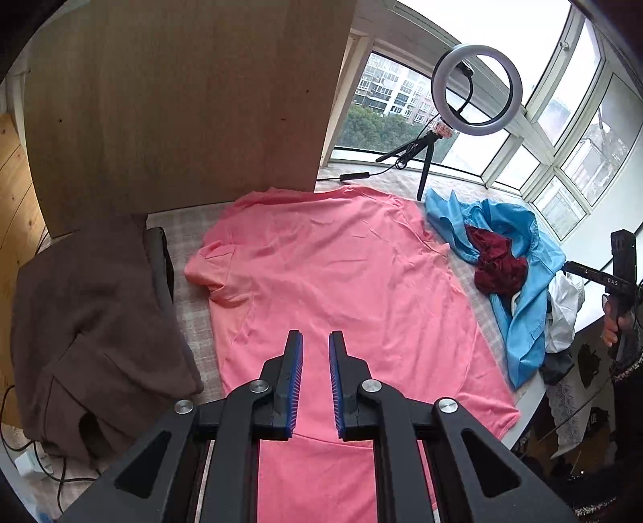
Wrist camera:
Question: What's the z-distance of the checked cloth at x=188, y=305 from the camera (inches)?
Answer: 10.7 in

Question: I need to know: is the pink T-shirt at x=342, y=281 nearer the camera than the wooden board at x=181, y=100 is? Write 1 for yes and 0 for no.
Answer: 0

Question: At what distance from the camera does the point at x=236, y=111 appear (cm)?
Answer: 26.8 cm

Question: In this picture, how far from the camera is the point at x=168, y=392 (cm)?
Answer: 16.2 cm

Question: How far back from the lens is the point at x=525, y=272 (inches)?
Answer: 16.3 in

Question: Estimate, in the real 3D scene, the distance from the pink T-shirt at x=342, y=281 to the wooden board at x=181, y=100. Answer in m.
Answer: 0.337 m

